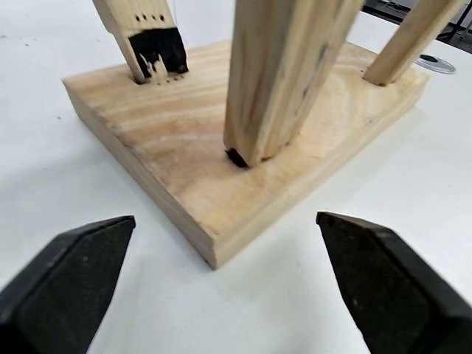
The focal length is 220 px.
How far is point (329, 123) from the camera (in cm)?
14.9
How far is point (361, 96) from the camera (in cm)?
17.5
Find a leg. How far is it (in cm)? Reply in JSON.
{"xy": [414, 36], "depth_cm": 16.2}
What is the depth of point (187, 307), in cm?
10.0
